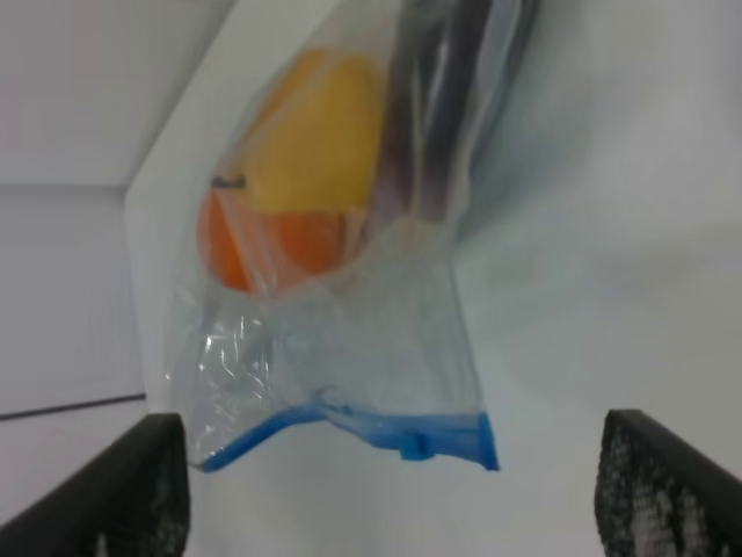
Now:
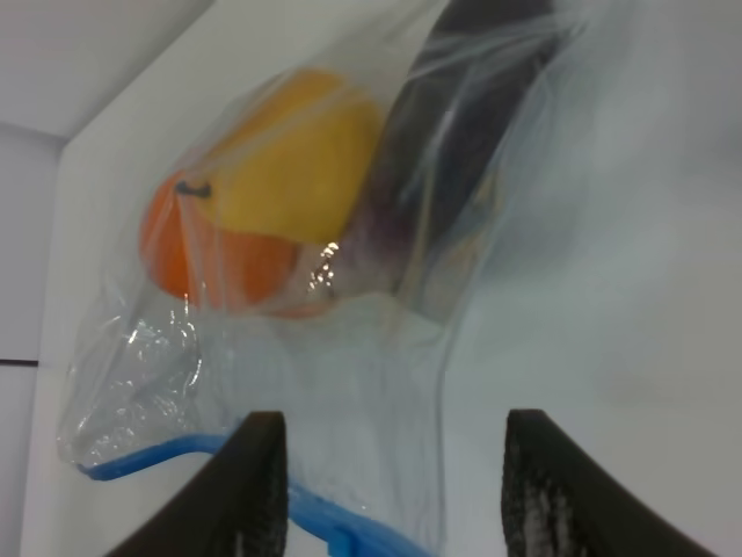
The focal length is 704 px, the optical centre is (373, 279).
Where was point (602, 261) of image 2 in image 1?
[620, 147]
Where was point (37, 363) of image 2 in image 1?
[145, 395]
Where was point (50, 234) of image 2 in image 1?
[131, 276]
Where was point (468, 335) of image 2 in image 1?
[513, 256]
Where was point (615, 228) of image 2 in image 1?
[625, 111]
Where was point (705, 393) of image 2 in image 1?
out of view
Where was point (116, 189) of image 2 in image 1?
[178, 217]
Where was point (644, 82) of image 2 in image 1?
out of view
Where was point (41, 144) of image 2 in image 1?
[104, 195]
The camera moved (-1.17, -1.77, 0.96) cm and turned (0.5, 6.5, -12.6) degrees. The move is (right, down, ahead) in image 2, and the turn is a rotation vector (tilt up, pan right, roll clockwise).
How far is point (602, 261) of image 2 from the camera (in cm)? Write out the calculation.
Match in image 1: (620, 147)
Lens distortion: small
With the camera's turn undone = (620, 147) rotated by (-0.5, -6.5, 12.6) degrees = (555, 204)
Disparity in y = 204 - 261 = -57 px
Pixels from centre = 204 - 279 = -75 px
Depth = (focal length · move down - pixels from centre · move ahead) / disparity = (704 · (-1.77) - (-75) · 0.96) / (-57) = (-1246.08 - (-72)) / (-57) = -1174.08 / (-57) = 20.6 cm
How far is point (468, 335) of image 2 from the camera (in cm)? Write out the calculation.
Match in image 1: (513, 256)
Lens distortion: small
With the camera's turn undone = (513, 256) rotated by (-0.5, -6.5, 12.6) degrees = (433, 284)
Disparity in y = 284 - 335 = -51 px
Pixels from centre = 284 - 279 = 5 px
Depth = (focal length · move down - pixels from centre · move ahead) / disparity = (704 · (-1.77) - 5 · 0.96) / (-51) = (-1246.08 - 4.8) / (-51) = -1250.88 / (-51) = 24.5 cm
